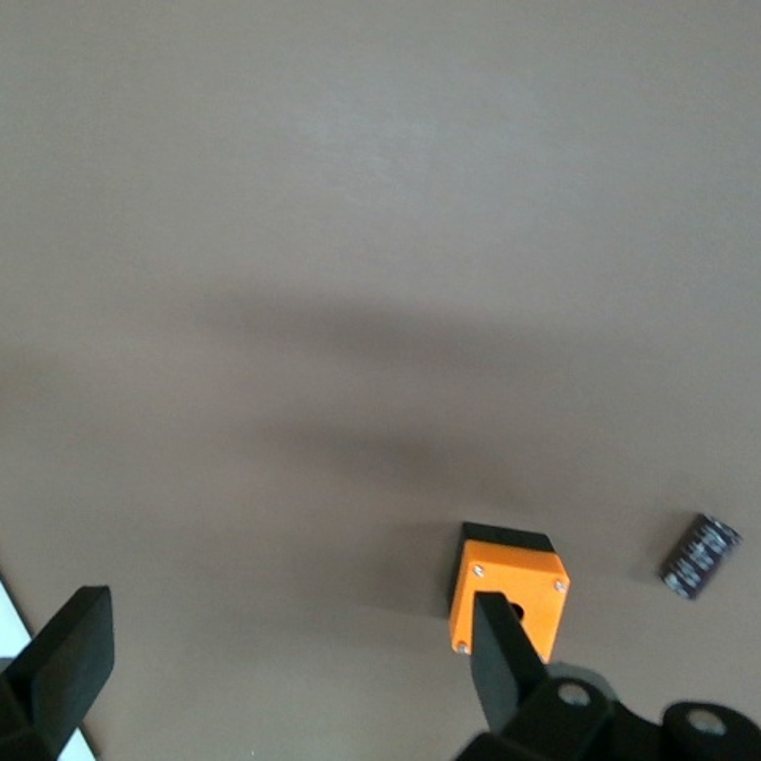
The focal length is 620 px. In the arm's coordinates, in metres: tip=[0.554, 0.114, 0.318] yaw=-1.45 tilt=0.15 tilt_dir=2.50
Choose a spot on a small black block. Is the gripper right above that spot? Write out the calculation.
Small black block: at (699, 555)
Going straight down, the gripper lands at: (363, 367)
Offset right in the image ≈ 0.258 m
Offset up in the image ≈ -0.141 m
Image right, in the arm's axes = (cos(yaw), sin(yaw)) = (cos(-1.45), sin(-1.45)) = (0.121, -0.993)
Image up, in the arm's axes = (-sin(yaw), cos(yaw)) = (0.993, 0.121)
Move = offset right · image right + offset up · image up = 0.258 · (0.121, -0.993) + (-0.141) · (0.993, 0.121) = (-0.109, -0.273) m
Goal = tip + move = (0.554, 0.114) + (-0.109, -0.273) = (0.445, -0.159) m
Length of the move = √((-0.109)² + (-0.273)²) = 0.294 m
Lined up (within 0.02 m)? 0.294 ≥ 0.02, so no
